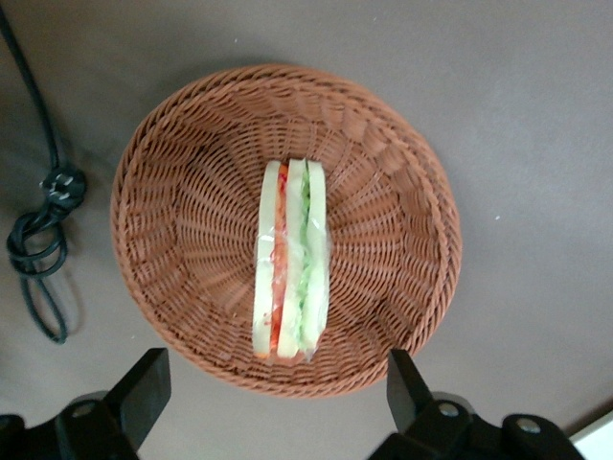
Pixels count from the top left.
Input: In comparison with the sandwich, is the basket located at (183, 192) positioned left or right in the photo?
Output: left
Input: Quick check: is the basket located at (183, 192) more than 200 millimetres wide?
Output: yes
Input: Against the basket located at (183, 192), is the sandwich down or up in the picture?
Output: down
